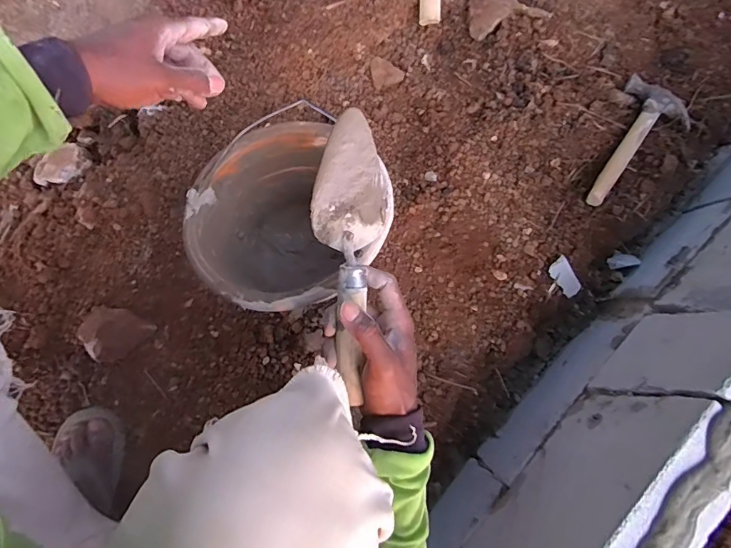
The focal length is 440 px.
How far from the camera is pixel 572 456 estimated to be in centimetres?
57.8

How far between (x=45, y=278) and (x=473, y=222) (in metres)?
0.699

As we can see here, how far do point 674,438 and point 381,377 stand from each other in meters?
0.329

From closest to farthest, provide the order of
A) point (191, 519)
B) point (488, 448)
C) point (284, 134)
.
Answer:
point (191, 519), point (284, 134), point (488, 448)

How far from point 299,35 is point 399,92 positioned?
0.213 m

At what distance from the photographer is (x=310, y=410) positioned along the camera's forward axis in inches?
11.32

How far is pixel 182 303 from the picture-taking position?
2.295 feet

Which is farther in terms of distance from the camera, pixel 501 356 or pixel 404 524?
pixel 501 356

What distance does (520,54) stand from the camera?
0.780 meters

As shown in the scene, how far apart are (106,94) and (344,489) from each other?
339 mm

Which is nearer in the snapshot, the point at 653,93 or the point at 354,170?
the point at 354,170

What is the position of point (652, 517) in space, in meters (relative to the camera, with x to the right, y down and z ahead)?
(0.276, 0.234, 0.444)

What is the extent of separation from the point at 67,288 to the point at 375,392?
1.955 ft

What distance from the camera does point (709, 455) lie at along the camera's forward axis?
0.453 m

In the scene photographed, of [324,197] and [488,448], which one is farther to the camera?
[488,448]

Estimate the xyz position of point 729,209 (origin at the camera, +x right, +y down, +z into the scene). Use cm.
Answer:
(58.3, -10.5, 72.6)

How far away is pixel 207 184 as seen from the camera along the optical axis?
1.851ft

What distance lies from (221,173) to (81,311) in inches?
13.59

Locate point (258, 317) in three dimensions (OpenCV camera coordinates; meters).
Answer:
(-0.165, 0.066, 0.675)

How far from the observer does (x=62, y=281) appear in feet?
2.323

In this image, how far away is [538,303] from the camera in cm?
71.1

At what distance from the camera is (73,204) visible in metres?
0.770

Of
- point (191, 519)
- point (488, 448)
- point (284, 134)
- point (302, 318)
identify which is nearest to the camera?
point (191, 519)
